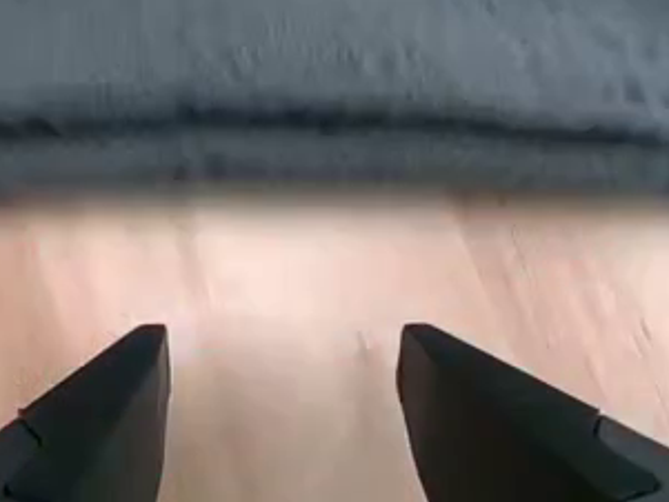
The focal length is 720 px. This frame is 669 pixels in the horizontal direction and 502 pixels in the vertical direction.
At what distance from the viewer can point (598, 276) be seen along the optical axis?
0.142m

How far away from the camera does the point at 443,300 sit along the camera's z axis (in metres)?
0.133

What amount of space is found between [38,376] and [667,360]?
0.363 ft

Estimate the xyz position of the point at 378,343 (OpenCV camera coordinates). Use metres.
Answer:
(0.007, 0.016, 0.128)

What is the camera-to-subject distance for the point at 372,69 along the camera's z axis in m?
0.135

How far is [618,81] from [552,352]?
0.055m

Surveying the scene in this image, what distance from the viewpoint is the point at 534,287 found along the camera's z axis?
13.8 cm

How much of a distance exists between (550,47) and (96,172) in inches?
3.55

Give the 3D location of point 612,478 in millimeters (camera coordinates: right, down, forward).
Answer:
(24, 20, 67)

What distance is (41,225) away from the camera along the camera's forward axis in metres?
0.119

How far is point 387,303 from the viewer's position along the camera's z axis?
130 mm

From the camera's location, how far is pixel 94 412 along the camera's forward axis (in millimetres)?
71

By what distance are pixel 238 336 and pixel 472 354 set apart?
43 mm

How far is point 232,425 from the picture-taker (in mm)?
118

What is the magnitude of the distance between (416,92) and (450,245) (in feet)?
0.095

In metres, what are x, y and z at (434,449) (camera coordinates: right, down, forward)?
(0.012, 0.026, 0.096)

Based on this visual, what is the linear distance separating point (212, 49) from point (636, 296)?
0.297 ft

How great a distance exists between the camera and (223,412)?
0.118m
